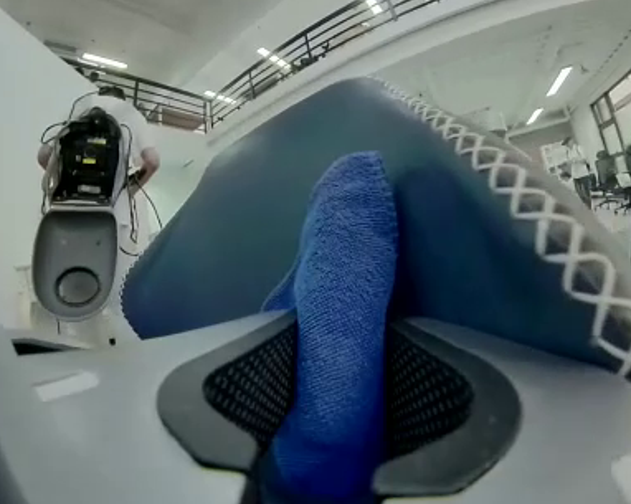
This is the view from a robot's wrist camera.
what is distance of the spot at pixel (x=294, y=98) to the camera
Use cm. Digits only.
292.1
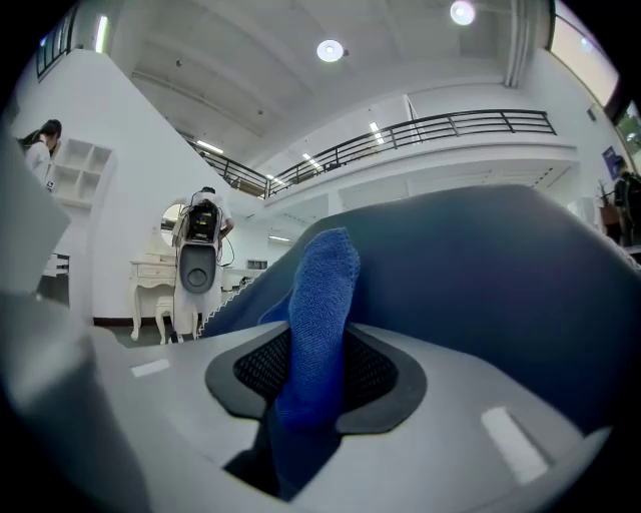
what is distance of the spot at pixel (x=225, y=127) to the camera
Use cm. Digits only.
414.3
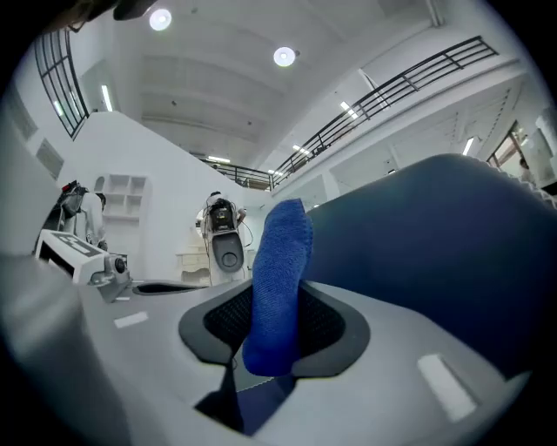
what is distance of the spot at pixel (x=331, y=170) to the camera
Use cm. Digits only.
284.4
